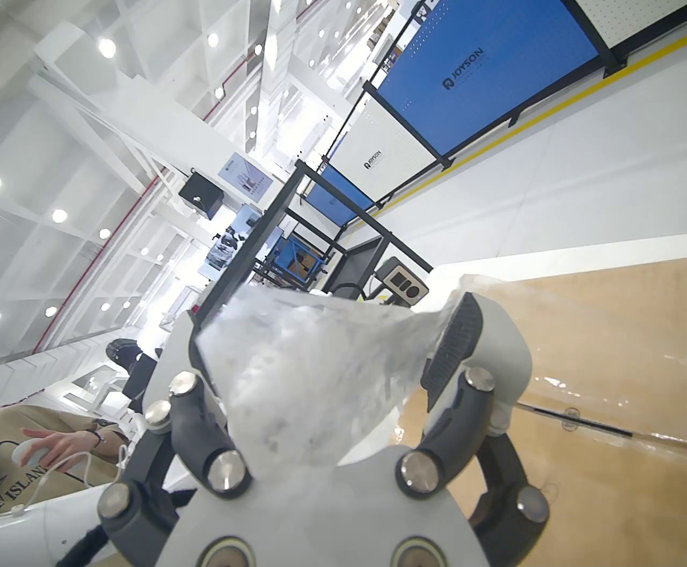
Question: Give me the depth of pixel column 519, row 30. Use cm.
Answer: 137.6

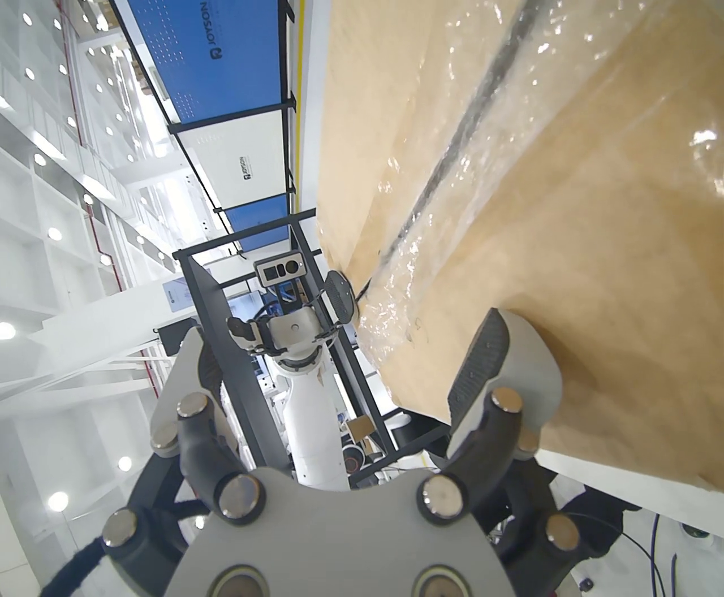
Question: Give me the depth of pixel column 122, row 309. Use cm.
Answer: 336.6

